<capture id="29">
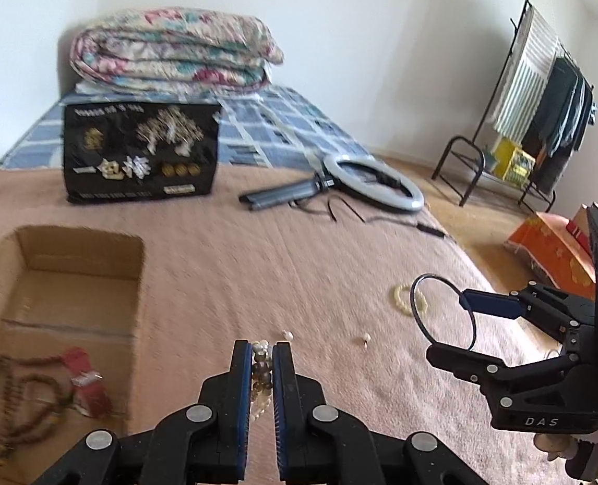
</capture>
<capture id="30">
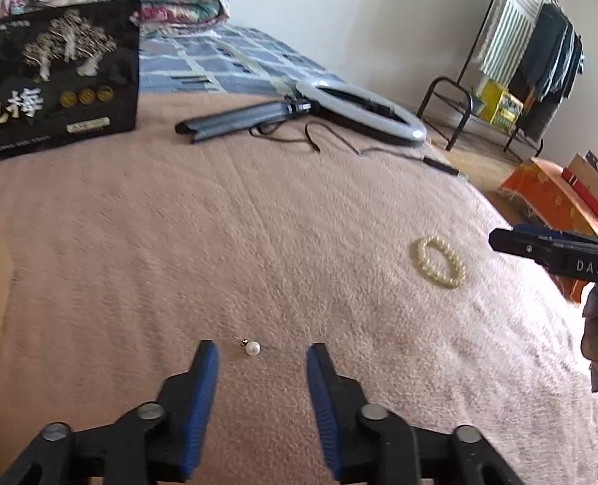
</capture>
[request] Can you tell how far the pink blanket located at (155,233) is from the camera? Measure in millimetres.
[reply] about 216 mm
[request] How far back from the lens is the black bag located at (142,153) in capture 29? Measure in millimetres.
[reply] about 412 mm
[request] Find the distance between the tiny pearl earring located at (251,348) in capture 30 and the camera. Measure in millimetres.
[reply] about 173 mm
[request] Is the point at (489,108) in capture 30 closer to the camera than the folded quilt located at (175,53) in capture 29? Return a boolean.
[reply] false
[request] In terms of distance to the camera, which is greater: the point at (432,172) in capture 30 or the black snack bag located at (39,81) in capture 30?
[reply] the point at (432,172) in capture 30
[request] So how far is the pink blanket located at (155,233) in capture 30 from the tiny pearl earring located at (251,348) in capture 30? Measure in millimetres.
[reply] about 112 mm
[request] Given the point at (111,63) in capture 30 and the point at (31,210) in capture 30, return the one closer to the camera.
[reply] the point at (31,210) in capture 30
